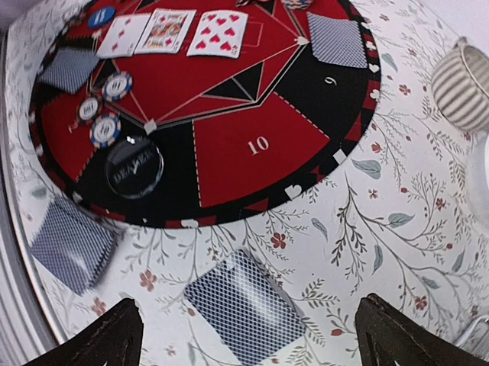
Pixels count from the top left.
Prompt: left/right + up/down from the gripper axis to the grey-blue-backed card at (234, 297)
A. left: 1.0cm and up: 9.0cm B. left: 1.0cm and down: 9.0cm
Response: B

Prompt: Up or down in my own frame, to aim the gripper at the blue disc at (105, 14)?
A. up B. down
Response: A

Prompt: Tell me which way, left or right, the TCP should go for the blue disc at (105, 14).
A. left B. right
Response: A

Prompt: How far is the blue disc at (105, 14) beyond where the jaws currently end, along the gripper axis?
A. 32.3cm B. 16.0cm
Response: A

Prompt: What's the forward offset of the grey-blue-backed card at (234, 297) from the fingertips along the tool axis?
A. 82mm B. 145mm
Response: A

